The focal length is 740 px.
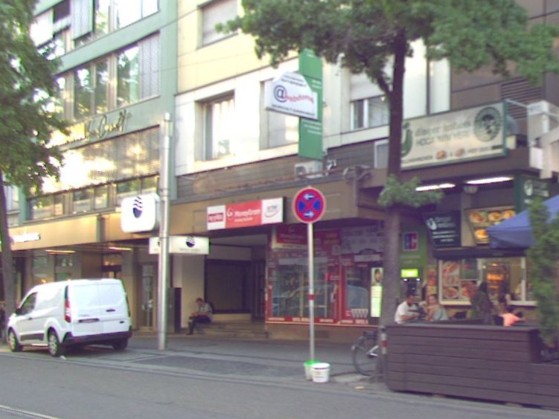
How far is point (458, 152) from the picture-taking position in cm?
1345

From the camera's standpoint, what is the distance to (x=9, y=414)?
10.3m

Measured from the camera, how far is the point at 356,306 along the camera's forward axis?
1944 centimetres

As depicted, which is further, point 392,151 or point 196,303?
point 196,303

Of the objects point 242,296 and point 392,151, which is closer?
point 392,151

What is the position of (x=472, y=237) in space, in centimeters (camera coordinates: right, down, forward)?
(418, 55, 1577)

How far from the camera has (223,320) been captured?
26.0m

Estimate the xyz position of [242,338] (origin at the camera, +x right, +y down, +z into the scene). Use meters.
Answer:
(-1.06, 3.71, 22.21)

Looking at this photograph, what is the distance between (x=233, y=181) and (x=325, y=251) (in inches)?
185

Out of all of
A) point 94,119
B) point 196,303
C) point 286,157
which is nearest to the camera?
point 286,157

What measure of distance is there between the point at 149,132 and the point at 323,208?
14888 mm

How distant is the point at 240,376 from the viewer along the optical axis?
1437cm

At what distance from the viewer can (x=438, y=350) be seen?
10.1 metres

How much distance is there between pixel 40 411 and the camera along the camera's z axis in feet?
34.1

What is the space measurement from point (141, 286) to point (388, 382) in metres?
17.4

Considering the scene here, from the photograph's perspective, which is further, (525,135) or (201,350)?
(201,350)

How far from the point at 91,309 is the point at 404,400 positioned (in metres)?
11.0

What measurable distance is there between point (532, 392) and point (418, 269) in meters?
8.42

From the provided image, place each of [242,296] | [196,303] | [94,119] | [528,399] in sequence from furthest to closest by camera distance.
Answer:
[94,119]
[242,296]
[196,303]
[528,399]

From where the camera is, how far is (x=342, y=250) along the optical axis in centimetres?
1936

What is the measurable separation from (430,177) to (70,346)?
10.0m

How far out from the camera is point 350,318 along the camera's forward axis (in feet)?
62.1

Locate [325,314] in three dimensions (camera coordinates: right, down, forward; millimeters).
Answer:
(1218, 2685, 19673)
